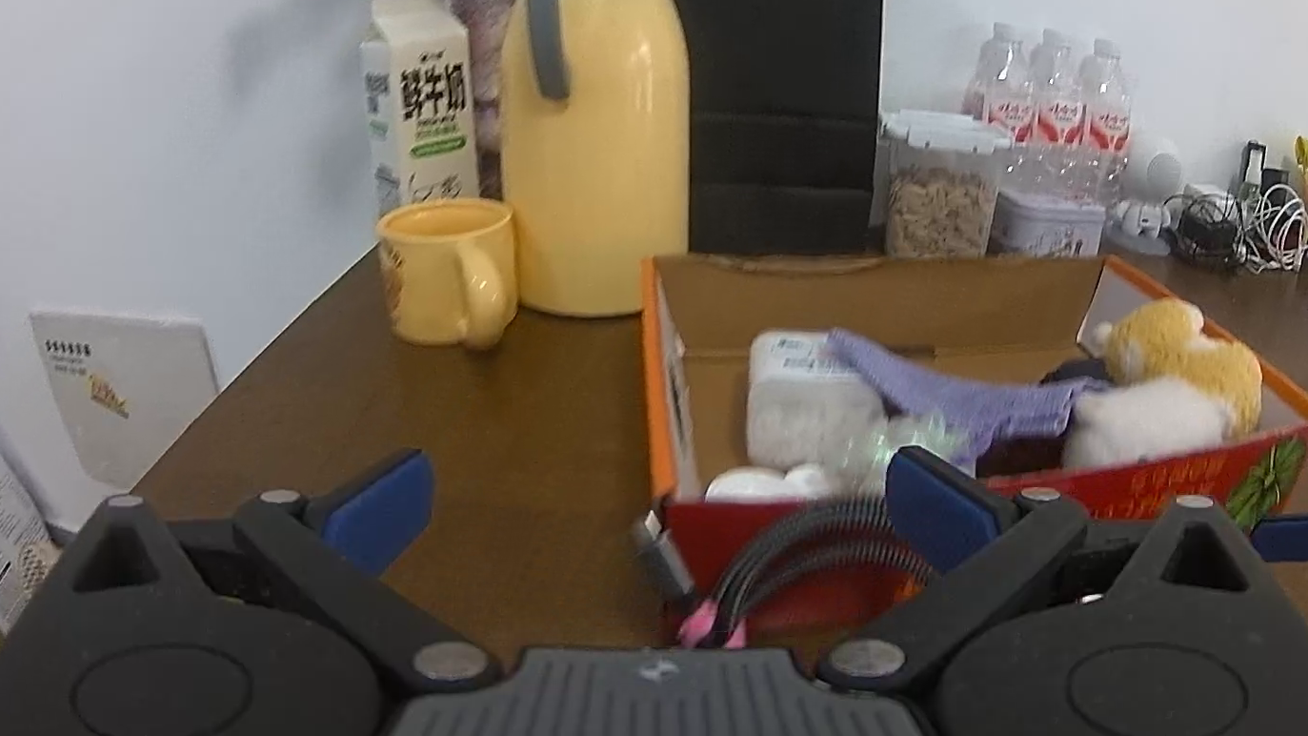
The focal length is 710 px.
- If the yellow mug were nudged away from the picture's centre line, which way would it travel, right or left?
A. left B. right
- A
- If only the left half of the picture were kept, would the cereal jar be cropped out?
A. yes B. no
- A
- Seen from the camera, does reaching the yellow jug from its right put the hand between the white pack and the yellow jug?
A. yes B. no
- A
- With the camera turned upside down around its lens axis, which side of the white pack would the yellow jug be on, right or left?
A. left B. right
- B
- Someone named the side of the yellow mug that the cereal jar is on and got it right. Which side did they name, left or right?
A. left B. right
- B
